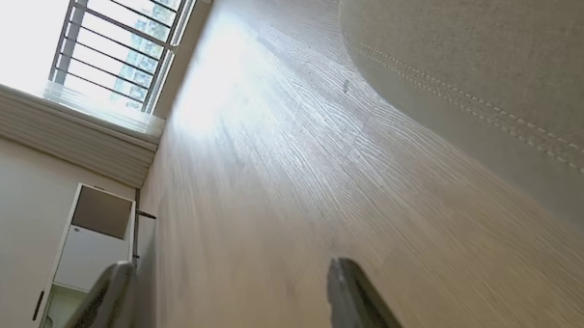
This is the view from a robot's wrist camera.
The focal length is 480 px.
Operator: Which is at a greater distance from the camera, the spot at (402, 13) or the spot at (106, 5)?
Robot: spot at (106, 5)
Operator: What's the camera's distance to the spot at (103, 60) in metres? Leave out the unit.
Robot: 3.39
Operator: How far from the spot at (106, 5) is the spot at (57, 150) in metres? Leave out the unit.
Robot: 1.08
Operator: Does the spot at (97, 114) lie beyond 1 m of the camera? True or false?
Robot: true
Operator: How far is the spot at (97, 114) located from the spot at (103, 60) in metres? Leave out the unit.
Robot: 0.41
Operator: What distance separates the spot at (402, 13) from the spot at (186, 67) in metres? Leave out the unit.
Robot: 3.31
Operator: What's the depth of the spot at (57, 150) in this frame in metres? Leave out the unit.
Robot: 3.31
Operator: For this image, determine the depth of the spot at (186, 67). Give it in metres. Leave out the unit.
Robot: 3.47
